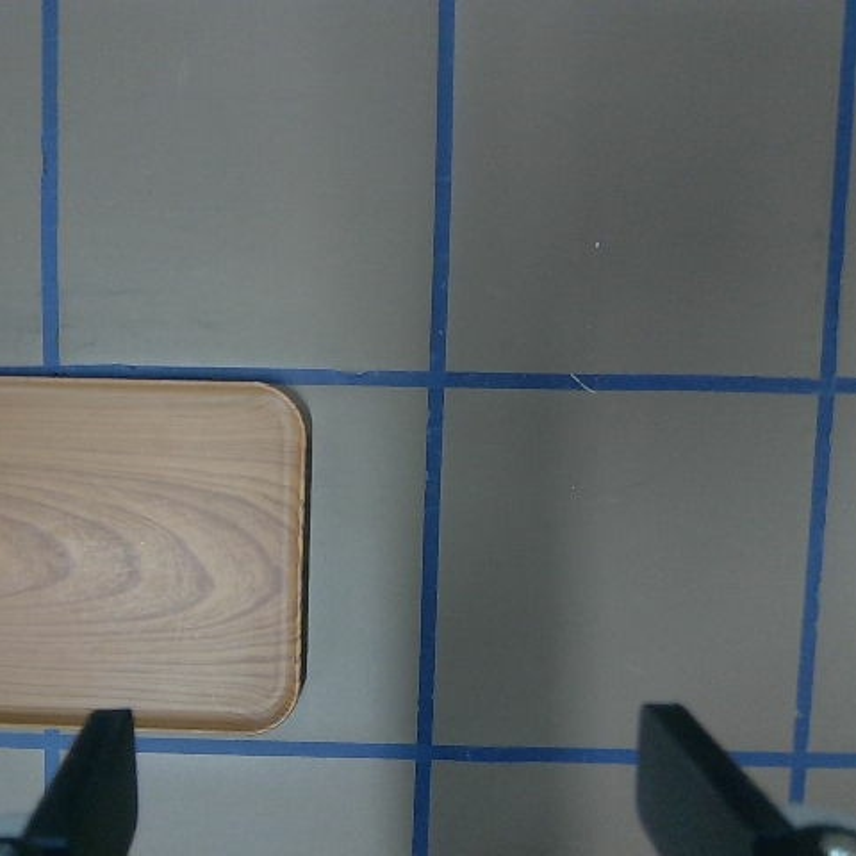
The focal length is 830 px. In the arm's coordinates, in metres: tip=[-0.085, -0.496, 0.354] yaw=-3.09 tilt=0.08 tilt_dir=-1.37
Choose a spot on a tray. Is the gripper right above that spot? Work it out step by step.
Tray: pixel (49, 551)
Where the gripper would land: (349, 504)
Offset right in the image: about -0.193 m
Offset up in the image: about -0.026 m
Image right, in the arm's axes = (cos(yaw), sin(yaw)) = (cos(-3.09), sin(-3.09)) = (-0.999, -0.052)
Image up, in the arm's axes = (-sin(yaw), cos(yaw)) = (0.052, -0.999)
Move = offset right * image right + offset up * image up = -0.193 * (-0.999, -0.052) + (-0.026) * (0.052, -0.999) = (0.191, 0.036) m
Target = tip + move = (-0.085, -0.496) + (0.191, 0.036) = (0.106, -0.460) m
Distance to move = sqrt(0.191^2 + 0.036^2) = 0.194 m
Lined up (within 0.02 m)? 0.194 >= 0.02, so no
